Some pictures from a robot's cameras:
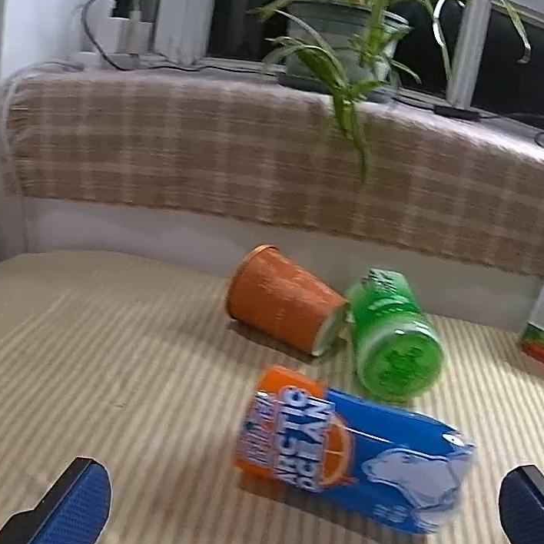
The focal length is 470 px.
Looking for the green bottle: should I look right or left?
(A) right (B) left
(A)

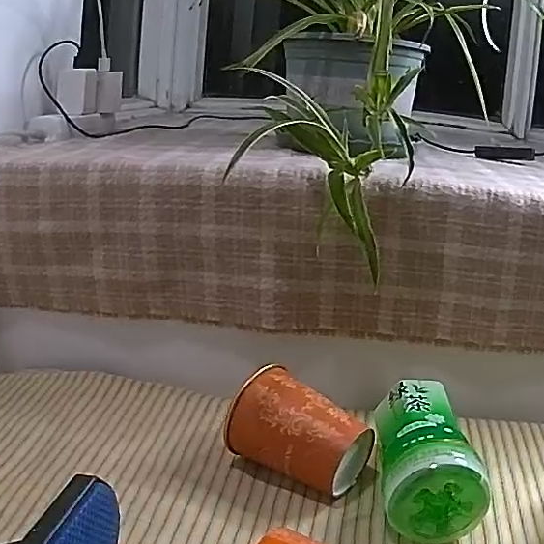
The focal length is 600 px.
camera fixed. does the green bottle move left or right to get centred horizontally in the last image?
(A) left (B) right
(A)

